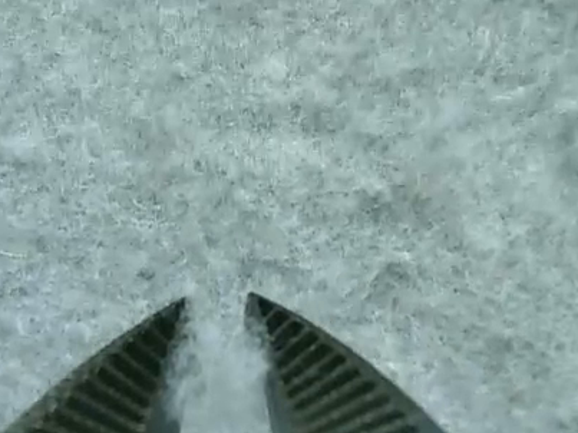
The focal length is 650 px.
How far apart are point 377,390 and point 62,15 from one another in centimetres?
12.4

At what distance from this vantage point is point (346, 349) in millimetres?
116

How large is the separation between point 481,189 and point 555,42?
43 mm

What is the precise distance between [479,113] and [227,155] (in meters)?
0.062

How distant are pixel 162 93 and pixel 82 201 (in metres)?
0.034

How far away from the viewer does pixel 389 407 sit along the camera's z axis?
0.100 m

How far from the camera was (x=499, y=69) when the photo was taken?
16.6cm

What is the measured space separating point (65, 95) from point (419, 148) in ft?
0.292

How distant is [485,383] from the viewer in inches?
5.84

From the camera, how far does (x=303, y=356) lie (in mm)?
115

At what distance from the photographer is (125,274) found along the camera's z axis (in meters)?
0.150

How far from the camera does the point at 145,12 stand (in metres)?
0.166

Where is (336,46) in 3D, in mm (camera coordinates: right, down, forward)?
(12, -43, 165)

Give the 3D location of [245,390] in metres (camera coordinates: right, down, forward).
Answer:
(-0.010, 0.039, 0.146)

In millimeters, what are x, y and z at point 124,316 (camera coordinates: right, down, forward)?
(-38, 23, 148)

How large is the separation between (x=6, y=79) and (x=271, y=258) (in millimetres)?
82

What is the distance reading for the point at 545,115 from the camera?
0.536ft

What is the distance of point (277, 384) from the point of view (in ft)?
0.358
